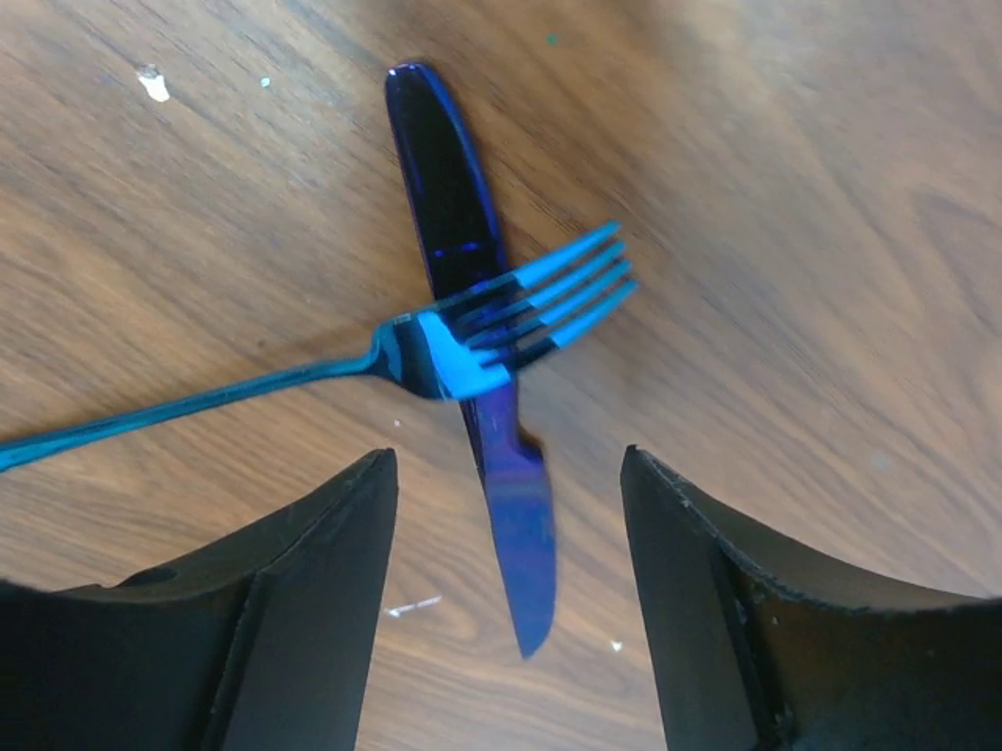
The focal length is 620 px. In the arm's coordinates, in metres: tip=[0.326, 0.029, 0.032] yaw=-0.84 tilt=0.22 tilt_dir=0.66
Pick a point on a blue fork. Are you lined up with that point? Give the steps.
Blue fork: pixel (232, 393)
Where the gripper would land: (507, 417)
Offset right in the picture ≈ -0.072 m
Offset up in the picture ≈ 0.007 m
Picture right, in the arm's axes = (cos(yaw), sin(yaw)) = (cos(-0.84), sin(-0.84)) = (0.667, -0.745)
Picture up, in the arm's axes = (-sin(yaw), cos(yaw)) = (0.745, 0.667)
Move = offset right × picture right + offset up × picture up = -0.072 × (0.667, -0.745) + 0.007 × (0.745, 0.667) = (-0.043, 0.058) m
New position = tip + move = (0.326, 0.029) + (-0.043, 0.058) = (0.283, 0.087) m
Distance to move = √((-0.043)² + 0.058²) = 0.072 m
Lined up (within 0.02 m)? 0.072 ≥ 0.02, so no
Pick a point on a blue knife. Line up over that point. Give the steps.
Blue knife: pixel (446, 188)
Where the gripper would land: (507, 417)
Offset right in the picture ≈ -0.012 m
Offset up in the picture ≈ 0.062 m
Picture right, in the arm's axes = (cos(yaw), sin(yaw)) = (cos(-0.84), sin(-0.84)) = (0.667, -0.745)
Picture up, in the arm's axes = (-sin(yaw), cos(yaw)) = (0.745, 0.667)
Move = offset right × picture right + offset up × picture up = -0.012 × (0.667, -0.745) + 0.062 × (0.745, 0.667) = (0.038, 0.050) m
New position = tip + move = (0.326, 0.029) + (0.038, 0.050) = (0.364, 0.079) m
Distance to move = √(0.038² + 0.050²) = 0.063 m
Lined up before moving (within 0.02 m)? 0.063 ≥ 0.02, so no
